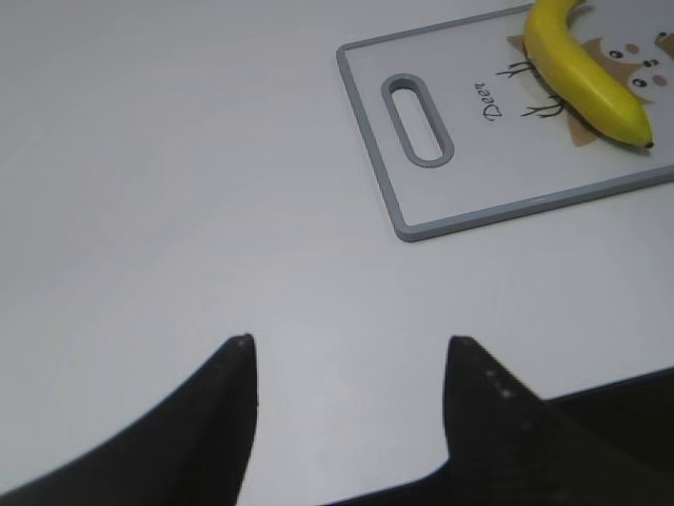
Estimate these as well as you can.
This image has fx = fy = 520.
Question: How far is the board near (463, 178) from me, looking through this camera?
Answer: 15.9 inches

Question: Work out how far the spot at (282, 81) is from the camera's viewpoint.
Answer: 19.2 inches

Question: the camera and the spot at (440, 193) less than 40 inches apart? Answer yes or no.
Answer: Yes

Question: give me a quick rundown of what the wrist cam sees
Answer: A cutting board with a cartoon deer print and a handle slot lies on a pale tabletop, with a banana on top of it. The rest of the tabletop in view is empty. Two dark gripper fingers show at the bottom edge.

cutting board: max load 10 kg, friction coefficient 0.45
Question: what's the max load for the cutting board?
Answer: 10 kg

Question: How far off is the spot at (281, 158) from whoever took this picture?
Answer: 17.2 inches

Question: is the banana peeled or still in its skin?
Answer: still in its skin

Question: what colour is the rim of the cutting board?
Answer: grey

